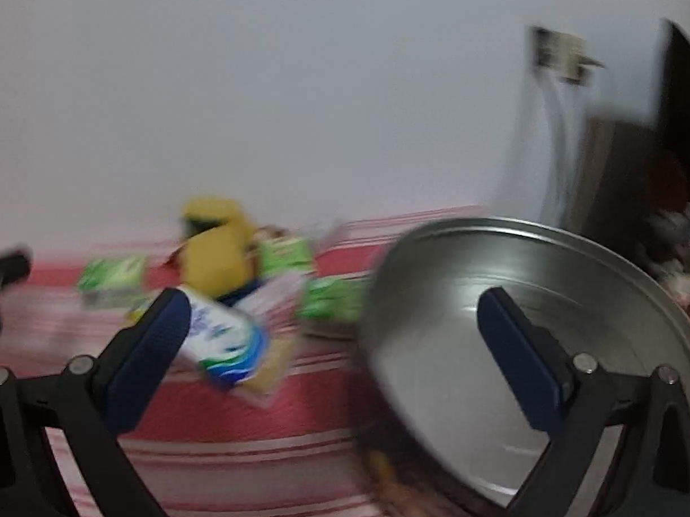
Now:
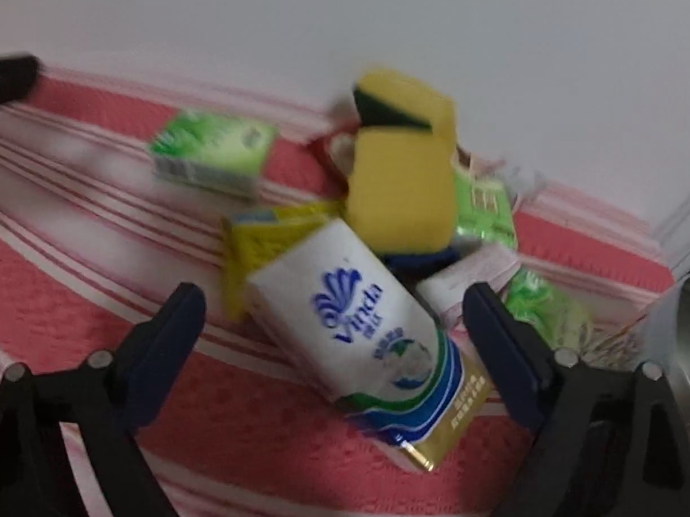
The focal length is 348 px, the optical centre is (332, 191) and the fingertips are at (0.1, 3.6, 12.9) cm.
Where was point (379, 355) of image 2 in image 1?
[211, 338]
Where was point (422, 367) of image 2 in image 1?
[240, 338]
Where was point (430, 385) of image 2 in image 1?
[249, 347]
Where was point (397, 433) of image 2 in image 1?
[234, 375]
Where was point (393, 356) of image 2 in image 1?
[221, 336]
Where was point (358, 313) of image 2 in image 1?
[196, 321]
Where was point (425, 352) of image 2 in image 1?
[241, 331]
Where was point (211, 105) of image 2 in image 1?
[105, 256]
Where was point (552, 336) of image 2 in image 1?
[344, 307]
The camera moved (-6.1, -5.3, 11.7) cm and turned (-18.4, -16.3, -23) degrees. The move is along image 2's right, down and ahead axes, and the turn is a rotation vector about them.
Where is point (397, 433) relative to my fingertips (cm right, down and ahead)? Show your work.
In image 1: (234, 375)
Lens distortion: too large to triangulate
Estimated depth ~ 11.0 cm
Right of the camera ~ 2.6 cm
Down from the camera ~ 9.4 cm
From the fingertips = (right, down, depth) - fingertips = (2.6, 9.4, 11.0) - (0.1, 3.6, 12.9) = (2.5, 5.8, -1.9) cm
Would closing now pinch that exact spot? no
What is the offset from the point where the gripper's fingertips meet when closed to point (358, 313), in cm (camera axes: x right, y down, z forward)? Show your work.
In image 1: (196, 321)
Lens distortion: too large to triangulate
Estimated depth ~ 13.2 cm
Right of the camera ~ 1.1 cm
Down from the camera ~ 4.8 cm
From the fingertips = (right, down, depth) - fingertips = (1.1, 4.8, 13.2) - (0.1, 3.6, 12.9) = (1.0, 1.2, 0.3) cm
Would closing now pinch that exact spot? maybe
